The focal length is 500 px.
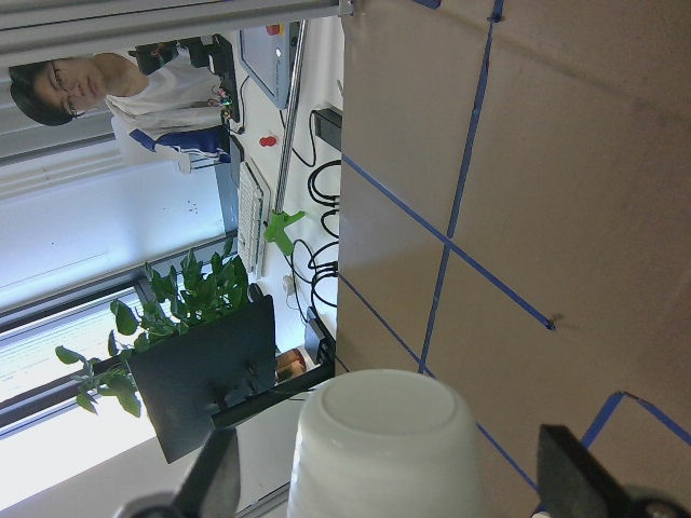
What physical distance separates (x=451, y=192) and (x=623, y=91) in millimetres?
224

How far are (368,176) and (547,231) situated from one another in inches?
11.79

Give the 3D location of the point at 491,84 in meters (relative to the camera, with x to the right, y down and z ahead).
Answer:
(0.134, -0.163, 0.468)

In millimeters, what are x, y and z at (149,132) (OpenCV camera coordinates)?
(-601, -385, 1523)

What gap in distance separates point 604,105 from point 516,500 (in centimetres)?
53.4

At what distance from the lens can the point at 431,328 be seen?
2.320 ft

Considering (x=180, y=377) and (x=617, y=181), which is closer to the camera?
(x=617, y=181)

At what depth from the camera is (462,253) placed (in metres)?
0.59

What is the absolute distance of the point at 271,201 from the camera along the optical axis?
129.0 cm

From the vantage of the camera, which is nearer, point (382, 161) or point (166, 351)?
point (382, 161)

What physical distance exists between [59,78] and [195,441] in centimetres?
100.5

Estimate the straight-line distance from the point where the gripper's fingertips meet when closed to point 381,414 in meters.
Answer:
0.008

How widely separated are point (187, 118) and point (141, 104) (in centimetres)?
13.1

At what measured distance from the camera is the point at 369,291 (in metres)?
0.83

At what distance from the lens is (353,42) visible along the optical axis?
627 millimetres

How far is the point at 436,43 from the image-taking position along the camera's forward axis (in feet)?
1.67

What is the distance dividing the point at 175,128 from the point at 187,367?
32.37 inches

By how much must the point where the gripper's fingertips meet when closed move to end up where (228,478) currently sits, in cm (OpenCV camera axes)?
(-4.4, 0.1, -2.6)

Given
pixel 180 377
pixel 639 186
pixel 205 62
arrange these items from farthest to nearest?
pixel 205 62 > pixel 180 377 > pixel 639 186

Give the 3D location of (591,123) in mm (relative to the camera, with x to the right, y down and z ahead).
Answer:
(193, -108, 398)

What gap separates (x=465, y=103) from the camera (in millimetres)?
504

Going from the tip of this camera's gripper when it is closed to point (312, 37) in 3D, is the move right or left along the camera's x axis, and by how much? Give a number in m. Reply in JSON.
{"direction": "left", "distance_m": 0.070}

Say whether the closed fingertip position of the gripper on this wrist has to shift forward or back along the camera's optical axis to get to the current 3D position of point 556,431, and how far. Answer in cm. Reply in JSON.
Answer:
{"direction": "back", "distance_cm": 2.2}

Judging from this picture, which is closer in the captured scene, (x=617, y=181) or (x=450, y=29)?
(x=617, y=181)

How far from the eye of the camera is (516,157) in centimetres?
47.3

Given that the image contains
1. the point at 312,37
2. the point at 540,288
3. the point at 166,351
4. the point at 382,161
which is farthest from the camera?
the point at 166,351

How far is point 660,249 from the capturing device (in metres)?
0.39
